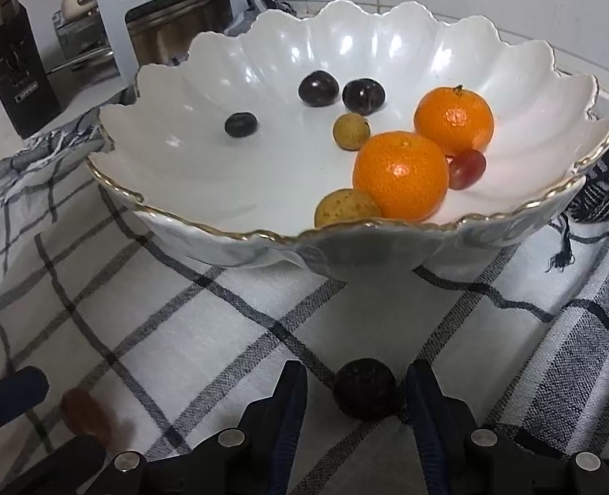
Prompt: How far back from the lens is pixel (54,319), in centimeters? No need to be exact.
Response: approximately 17 centimeters

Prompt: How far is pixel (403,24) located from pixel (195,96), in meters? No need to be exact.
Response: approximately 0.18 meters

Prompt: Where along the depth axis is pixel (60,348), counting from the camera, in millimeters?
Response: approximately 158 millimeters

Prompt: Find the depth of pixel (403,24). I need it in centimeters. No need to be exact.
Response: approximately 25 centimeters

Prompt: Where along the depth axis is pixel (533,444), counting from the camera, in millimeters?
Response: approximately 85 millimeters

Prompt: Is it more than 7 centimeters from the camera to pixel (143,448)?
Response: yes

